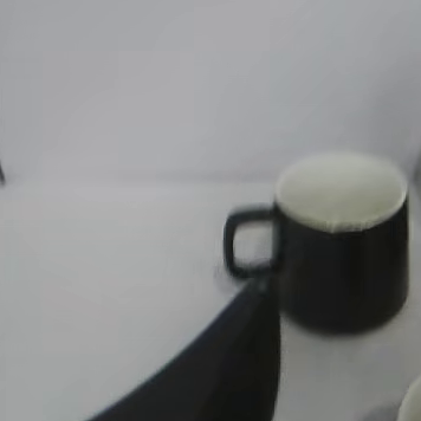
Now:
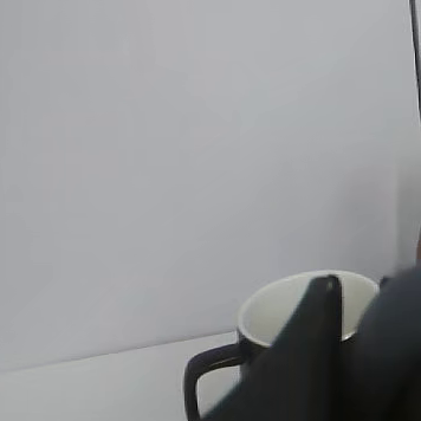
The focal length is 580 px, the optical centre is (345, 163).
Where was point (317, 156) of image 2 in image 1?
[366, 43]
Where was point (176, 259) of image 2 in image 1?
[223, 117]
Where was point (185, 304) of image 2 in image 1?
[226, 157]
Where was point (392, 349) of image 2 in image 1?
on the gripper
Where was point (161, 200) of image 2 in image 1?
[214, 62]
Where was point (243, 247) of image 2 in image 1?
[284, 116]
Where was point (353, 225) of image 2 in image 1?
[389, 112]
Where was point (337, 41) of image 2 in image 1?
out of view
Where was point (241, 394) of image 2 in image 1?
on the gripper
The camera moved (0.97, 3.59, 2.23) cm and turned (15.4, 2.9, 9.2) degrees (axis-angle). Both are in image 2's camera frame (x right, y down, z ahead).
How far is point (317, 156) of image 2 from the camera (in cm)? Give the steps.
Match in image 1: (366, 43)
Lens distortion: small
Corrected for the turn = (366, 43) rotated by (-15.4, -2.9, -9.2) degrees = (330, 201)
Parallax in y = 201 - 156 = 45 px
Pixels from centre = 201 - 163 = 38 px
Depth = (focal length * move down - pixels from centre * move ahead) / parallax = (580 * 3.59 - 38 * 2.23) / 45 = (2082.2 - 84.74) / 45 = 1997.46 / 45 = 44.4 cm
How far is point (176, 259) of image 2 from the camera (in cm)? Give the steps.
Match in image 1: (223, 117)
Lens distortion: small
Corrected for the turn = (223, 117) rotated by (-15.4, -2.9, -9.2) degrees = (196, 298)
Parallax in y = 298 - 259 = 39 px
Pixels from centre = 298 - 163 = 135 px
Depth = (focal length * move down - pixels from centre * move ahead) / parallax = (580 * 3.59 - 135 * 2.23) / 39 = (2082.2 - 301.05) / 39 = 1781.15 / 39 = 45.7 cm
